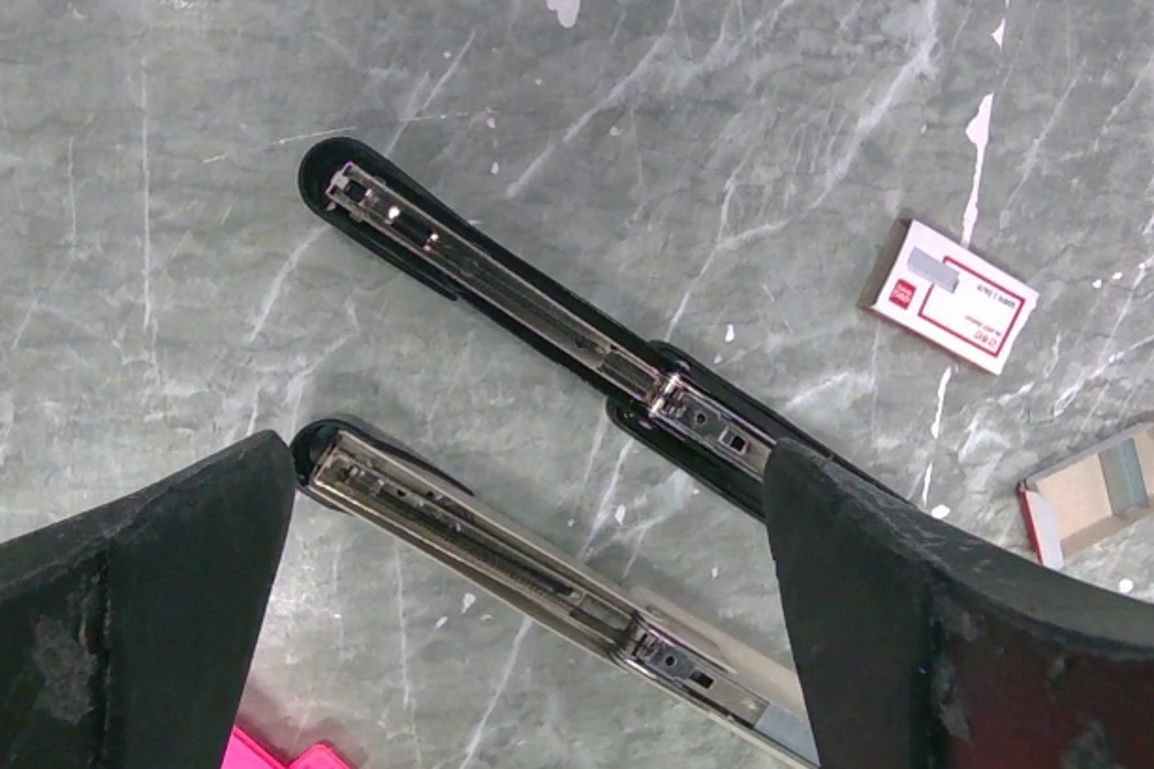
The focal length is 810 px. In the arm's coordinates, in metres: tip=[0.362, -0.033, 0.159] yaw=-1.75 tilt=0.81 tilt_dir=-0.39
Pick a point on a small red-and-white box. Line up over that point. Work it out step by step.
Small red-and-white box: at (950, 292)
Where the gripper would land: (452, 360)
Offset right in the image ~ 0.198 m
Offset up in the image ~ 0.026 m
Image right, in the arm's axes = (cos(yaw), sin(yaw)) = (cos(-1.75), sin(-1.75)) = (-0.178, -0.984)
Image up, in the arm's axes = (-sin(yaw), cos(yaw)) = (0.984, -0.178)
Move = offset right * image right + offset up * image up = 0.198 * (-0.178, -0.984) + 0.026 * (0.984, -0.178) = (-0.010, -0.199) m
New position = tip + move = (0.362, -0.033) + (-0.010, -0.199) = (0.352, -0.232) m
Length of the move = sqrt((-0.010)**2 + (-0.199)**2) = 0.199 m
Lined up before the move (within 0.02 m)? 0.199 >= 0.02, so no
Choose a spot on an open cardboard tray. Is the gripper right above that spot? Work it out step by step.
Open cardboard tray: at (1107, 489)
Where the gripper would land: (452, 360)
Offset right in the image ~ 0.286 m
Offset up in the image ~ -0.061 m
Image right, in the arm's axes = (cos(yaw), sin(yaw)) = (cos(-1.75), sin(-1.75)) = (-0.178, -0.984)
Image up, in the arm's axes = (-sin(yaw), cos(yaw)) = (0.984, -0.178)
Move = offset right * image right + offset up * image up = 0.286 * (-0.178, -0.984) + (-0.061) * (0.984, -0.178) = (-0.111, -0.271) m
New position = tip + move = (0.362, -0.033) + (-0.111, -0.271) = (0.251, -0.304) m
Length of the move = sqrt((-0.111)**2 + (-0.271)**2) = 0.293 m
Lined up (within 0.02 m)? 0.293 >= 0.02, so no
